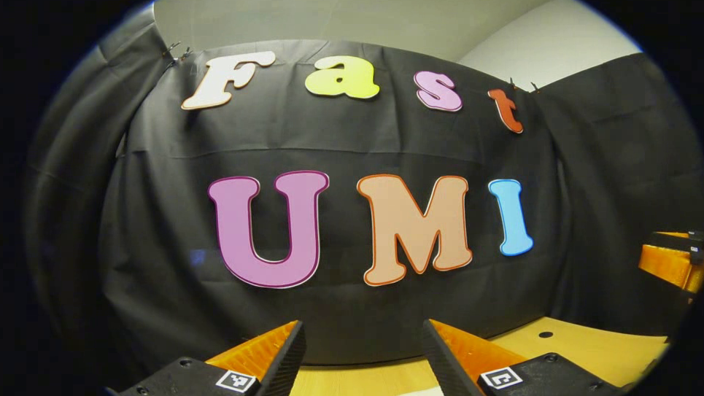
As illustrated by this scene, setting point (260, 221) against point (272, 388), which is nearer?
point (272, 388)

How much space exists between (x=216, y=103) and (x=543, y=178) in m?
1.205

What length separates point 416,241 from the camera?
1.818ft

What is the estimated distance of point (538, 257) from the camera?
0.634 m

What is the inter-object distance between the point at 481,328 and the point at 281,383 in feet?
2.391

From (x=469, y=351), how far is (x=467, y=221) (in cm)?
58.5

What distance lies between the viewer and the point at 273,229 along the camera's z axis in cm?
52.3

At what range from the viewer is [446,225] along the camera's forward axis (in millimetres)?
579

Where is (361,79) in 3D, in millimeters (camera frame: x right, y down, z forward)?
(24, -419, 641)

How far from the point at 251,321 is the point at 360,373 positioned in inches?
13.63

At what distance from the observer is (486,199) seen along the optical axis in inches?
24.89

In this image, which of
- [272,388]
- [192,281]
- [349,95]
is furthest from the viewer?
[349,95]

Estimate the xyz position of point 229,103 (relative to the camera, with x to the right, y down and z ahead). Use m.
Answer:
(-0.351, -0.315, 0.556)

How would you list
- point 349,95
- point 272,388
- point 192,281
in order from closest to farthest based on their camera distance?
point 272,388 → point 192,281 → point 349,95

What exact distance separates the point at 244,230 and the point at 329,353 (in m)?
0.432

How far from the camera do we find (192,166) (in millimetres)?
521

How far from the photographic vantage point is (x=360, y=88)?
2.076 feet

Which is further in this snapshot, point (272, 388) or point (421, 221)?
point (421, 221)

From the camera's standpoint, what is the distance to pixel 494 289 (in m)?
0.564

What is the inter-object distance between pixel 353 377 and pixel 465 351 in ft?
1.960

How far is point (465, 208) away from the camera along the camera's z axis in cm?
61.1

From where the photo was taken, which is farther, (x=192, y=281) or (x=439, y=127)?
(x=439, y=127)

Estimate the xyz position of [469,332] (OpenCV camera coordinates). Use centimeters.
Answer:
(35.1, 45.0, 52.2)
